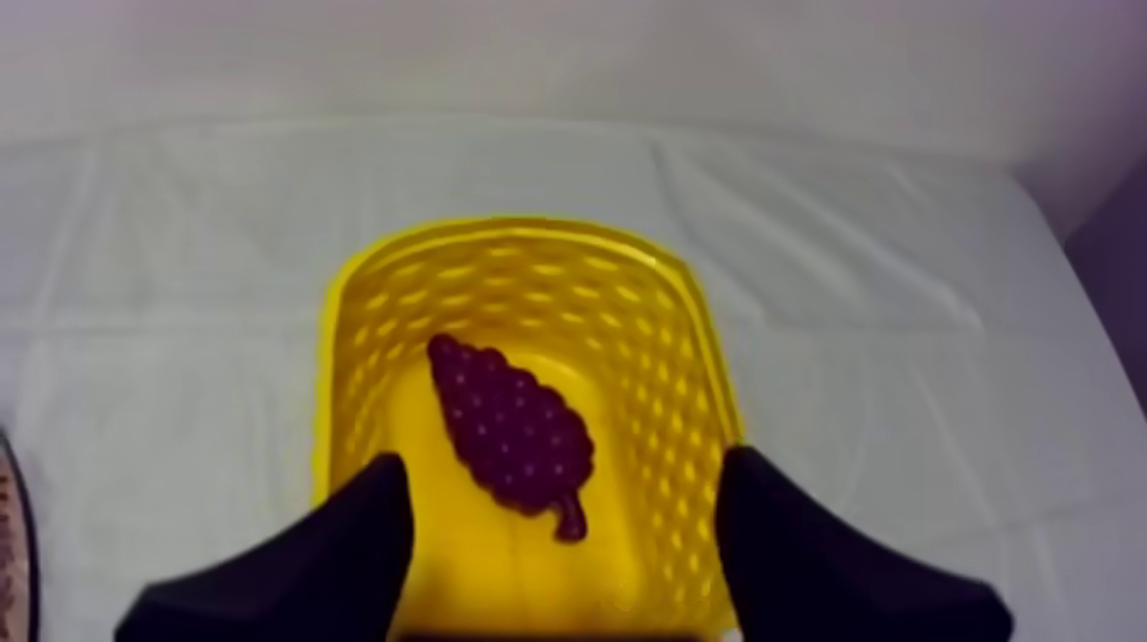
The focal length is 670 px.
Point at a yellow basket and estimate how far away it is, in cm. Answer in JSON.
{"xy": [512, 231], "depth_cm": 32.8}
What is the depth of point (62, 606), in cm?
25.3
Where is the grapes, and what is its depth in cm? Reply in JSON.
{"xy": [511, 432], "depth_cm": 32.9}
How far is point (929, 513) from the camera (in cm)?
39.5
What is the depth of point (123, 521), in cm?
29.0
